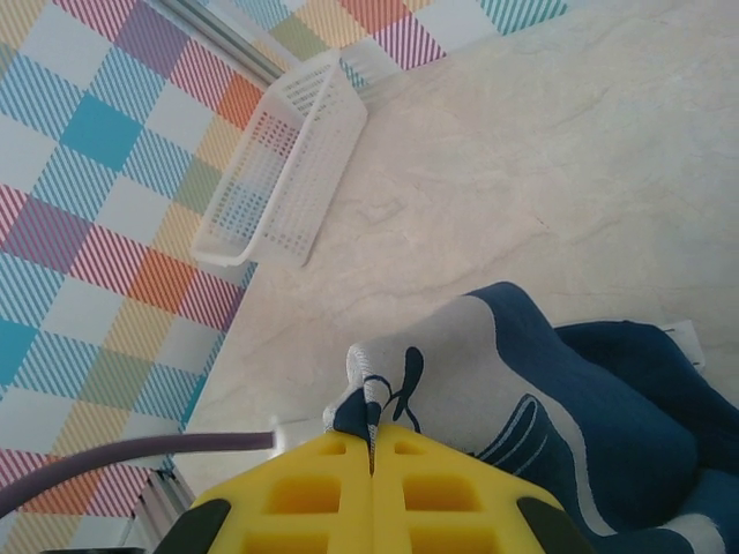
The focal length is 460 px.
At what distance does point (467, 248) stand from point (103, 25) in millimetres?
643

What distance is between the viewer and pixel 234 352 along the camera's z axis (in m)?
0.73

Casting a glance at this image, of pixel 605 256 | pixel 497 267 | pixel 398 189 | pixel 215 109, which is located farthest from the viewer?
pixel 215 109

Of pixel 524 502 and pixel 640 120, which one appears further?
pixel 640 120

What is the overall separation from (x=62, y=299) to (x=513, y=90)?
0.68m

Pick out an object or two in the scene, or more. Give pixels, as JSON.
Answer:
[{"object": "navy cloth", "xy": [612, 462]}]

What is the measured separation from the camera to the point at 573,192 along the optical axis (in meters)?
0.40

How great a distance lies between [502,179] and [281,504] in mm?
442

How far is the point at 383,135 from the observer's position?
2.181ft

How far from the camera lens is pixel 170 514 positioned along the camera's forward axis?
0.67m

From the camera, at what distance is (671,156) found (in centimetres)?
34.6

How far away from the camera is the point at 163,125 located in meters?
0.74

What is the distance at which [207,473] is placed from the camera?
64.4cm

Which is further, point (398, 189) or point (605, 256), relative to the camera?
point (398, 189)

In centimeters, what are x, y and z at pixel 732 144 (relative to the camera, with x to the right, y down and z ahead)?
(26.0, -9.5, 31.8)

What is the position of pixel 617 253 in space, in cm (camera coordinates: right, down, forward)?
(19.5, -1.9, 34.7)

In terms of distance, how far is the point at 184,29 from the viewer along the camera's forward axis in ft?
2.44

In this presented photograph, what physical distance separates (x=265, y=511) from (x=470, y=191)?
46.4 cm
